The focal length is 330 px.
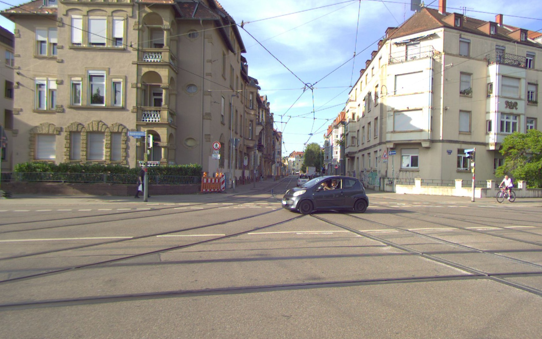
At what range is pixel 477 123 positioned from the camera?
30.3 metres

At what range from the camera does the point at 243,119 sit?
135ft

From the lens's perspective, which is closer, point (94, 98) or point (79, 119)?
point (79, 119)

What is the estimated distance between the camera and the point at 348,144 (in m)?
46.1

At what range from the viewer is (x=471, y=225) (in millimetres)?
9566

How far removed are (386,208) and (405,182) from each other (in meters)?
13.5

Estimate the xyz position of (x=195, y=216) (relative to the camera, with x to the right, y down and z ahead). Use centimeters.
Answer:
(-232, 139, 999)

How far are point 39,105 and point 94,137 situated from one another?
19.1 feet

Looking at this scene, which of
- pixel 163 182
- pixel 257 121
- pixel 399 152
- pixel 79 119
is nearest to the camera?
pixel 163 182

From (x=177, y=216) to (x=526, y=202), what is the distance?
67.1 ft

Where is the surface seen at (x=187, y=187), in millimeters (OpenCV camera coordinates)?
(-5401, 1124, 21231)

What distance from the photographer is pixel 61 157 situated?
22743mm

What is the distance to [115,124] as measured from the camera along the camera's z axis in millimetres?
22641

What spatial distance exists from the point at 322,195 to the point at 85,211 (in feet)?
27.0

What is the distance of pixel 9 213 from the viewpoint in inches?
392

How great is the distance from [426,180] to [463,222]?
21.0 metres

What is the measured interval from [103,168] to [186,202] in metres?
8.24

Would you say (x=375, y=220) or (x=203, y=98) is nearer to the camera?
(x=375, y=220)

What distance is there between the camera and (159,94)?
25008mm

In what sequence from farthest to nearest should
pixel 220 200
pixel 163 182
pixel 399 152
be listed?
pixel 399 152, pixel 163 182, pixel 220 200

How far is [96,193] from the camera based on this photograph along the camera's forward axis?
17403 millimetres

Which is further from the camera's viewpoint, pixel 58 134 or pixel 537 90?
pixel 537 90

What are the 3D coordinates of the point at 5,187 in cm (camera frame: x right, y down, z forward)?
(-1307, 83, 1622)
